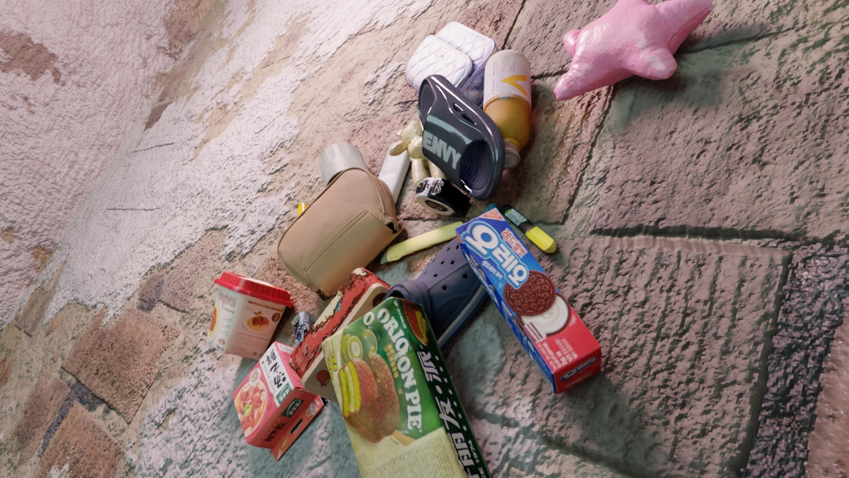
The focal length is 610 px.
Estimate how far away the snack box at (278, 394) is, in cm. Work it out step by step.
Opposite edges: (275, 342), (277, 460)
True span ≈ 17.1 cm
Span in the image = sqrt((277 - 275)^2 + (460 - 342)^2) = 118 px
Depth = focal length * true span / span in the image = 610 * 17.1 / 118 = 88.4 cm
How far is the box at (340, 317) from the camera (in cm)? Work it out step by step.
Opposite edges: (365, 268), (307, 391)
True span ≈ 18.4 cm
Span in the image = sqrt((365 - 307)^2 + (391 - 268)^2) = 136 px
Depth = focal length * true span / span in the image = 610 * 18.4 / 136 = 82.5 cm
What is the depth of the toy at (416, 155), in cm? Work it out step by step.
Opposite edges: (415, 120), (442, 178)
True span ≈ 10.1 cm
Span in the image = sqrt((442 - 415)^2 + (178 - 120)^2) = 64 px
Depth = focal length * true span / span in the image = 610 * 10.1 / 64 = 96.3 cm
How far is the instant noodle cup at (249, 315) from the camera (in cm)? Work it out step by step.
Opposite edges: (214, 281), (293, 304)
True span ≈ 13.9 cm
Span in the image = sqrt((293 - 214)^2 + (304 - 281)^2) = 82 px
Depth = focal length * true span / span in the image = 610 * 13.9 / 82 = 103.4 cm
